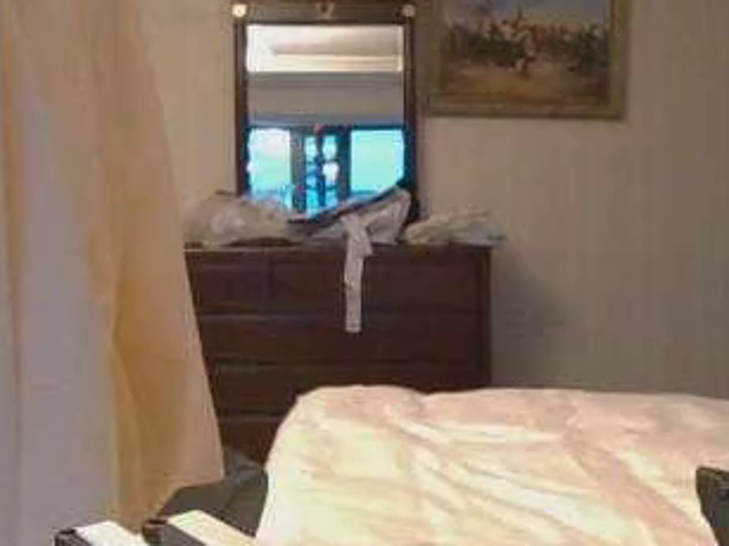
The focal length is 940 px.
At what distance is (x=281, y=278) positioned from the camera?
10.778 ft

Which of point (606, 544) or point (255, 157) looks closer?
point (606, 544)

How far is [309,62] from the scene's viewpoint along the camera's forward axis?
370.4 cm

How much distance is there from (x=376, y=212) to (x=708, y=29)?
5.356ft

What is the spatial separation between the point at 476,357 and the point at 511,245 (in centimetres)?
67.8

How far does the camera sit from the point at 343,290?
10.767 ft

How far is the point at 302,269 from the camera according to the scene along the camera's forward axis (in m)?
3.283

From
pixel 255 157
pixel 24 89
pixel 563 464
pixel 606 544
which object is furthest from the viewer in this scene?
pixel 255 157

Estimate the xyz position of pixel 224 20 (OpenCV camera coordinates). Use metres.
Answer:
(-0.547, -0.999, 3.739)

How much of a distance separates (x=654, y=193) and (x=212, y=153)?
1798 mm

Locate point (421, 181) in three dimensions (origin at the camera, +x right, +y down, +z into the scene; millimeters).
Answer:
(235, -370, 3777)

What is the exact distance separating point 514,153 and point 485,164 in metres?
0.126

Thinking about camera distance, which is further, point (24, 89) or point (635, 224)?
point (635, 224)

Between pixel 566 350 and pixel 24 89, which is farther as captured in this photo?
pixel 566 350

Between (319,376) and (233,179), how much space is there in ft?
3.079

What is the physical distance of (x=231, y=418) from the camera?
330.0 centimetres

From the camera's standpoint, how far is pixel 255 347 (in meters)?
3.298

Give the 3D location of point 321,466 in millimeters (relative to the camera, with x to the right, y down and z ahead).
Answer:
(-58, 270, 1316)

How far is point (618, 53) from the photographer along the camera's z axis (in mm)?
3751

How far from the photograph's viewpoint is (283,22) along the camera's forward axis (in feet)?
12.112

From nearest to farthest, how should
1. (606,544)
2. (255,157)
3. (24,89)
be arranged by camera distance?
(24,89) < (606,544) < (255,157)

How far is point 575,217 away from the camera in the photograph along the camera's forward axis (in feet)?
12.434

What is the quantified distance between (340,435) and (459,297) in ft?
6.064
